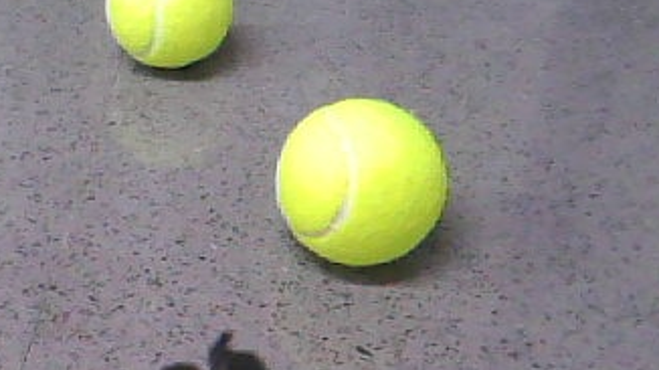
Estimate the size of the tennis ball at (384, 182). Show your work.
Actual size ≈ 6.6 cm
Edges: (275, 182), (447, 182)
Apparent size = 447 - 275 = 172 px
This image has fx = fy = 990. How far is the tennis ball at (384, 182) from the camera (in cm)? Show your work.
Distance = focal length · actual size / apparent size = 990 · 6.6 / 172 = 38.0 cm
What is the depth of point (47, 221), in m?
0.427
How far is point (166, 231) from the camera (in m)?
0.422
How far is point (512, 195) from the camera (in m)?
0.448
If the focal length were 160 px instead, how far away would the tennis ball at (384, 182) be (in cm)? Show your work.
Distance = focal length · actual size / apparent size = 160 · 6.6 / 172 = 6.1 cm
